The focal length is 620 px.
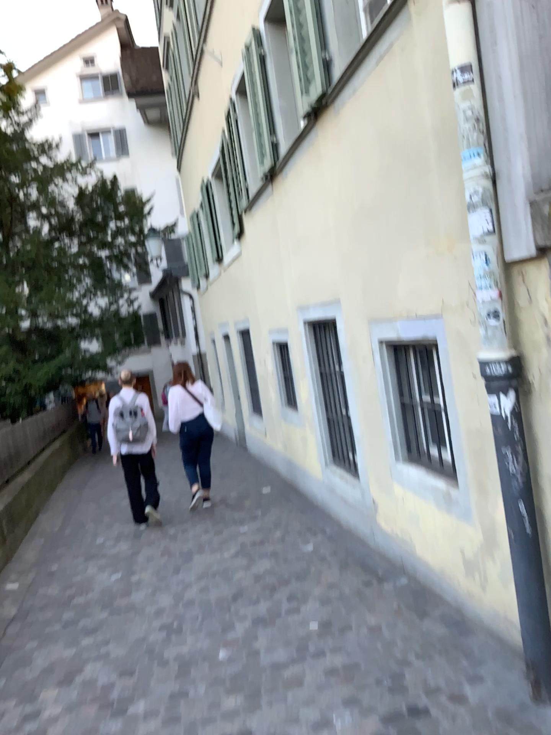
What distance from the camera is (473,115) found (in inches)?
89.4

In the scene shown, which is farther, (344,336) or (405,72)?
(344,336)

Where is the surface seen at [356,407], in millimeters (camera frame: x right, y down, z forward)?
(587, 347, 4430)

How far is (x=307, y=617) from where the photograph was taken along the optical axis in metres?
3.50

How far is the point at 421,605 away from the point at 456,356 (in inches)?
57.1

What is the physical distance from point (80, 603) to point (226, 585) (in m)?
1.15

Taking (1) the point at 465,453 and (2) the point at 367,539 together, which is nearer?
(1) the point at 465,453

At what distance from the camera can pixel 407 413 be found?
12.5 feet

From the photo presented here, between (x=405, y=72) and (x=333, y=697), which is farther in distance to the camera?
(x=405, y=72)

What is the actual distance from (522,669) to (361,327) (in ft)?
7.13

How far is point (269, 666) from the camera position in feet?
9.92

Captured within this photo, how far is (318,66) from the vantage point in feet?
13.0

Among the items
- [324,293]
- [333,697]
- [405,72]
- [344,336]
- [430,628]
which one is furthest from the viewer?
[324,293]

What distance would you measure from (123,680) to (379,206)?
287 cm

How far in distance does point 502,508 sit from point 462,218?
3.93 ft

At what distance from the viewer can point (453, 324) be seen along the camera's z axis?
2861 mm

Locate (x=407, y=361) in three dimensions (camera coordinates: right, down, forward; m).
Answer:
(0.79, 0.01, 3.65)

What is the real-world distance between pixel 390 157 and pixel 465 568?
2.14 meters

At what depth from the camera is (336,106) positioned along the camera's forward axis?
385 cm

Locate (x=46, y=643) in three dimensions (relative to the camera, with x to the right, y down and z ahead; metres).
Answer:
(-1.44, 1.79, 3.89)

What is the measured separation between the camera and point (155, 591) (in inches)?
174

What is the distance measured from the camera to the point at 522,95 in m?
2.10

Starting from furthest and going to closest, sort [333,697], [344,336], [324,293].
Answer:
[324,293] > [344,336] > [333,697]
